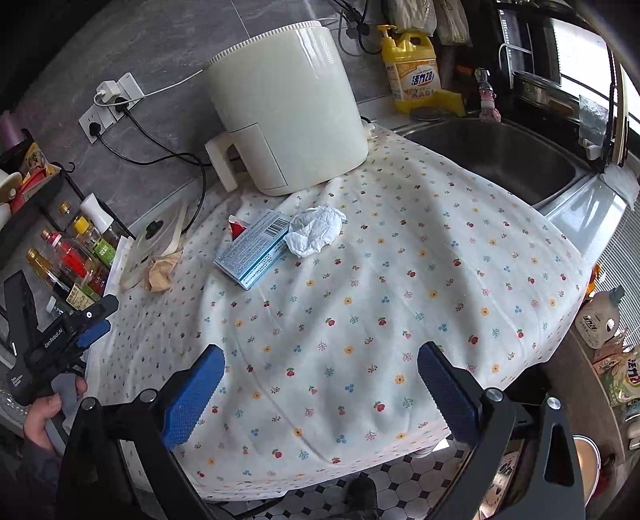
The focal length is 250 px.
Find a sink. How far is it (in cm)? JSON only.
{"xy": [499, 160], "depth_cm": 43.1}
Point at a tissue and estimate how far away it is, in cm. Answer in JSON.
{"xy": [316, 230], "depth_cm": 26.9}
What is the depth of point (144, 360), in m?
0.27
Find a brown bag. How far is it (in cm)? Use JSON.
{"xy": [162, 270], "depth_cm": 32.3}
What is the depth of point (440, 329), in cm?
18.0
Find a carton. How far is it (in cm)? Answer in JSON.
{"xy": [256, 248], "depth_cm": 28.5}
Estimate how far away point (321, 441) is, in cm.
15.4
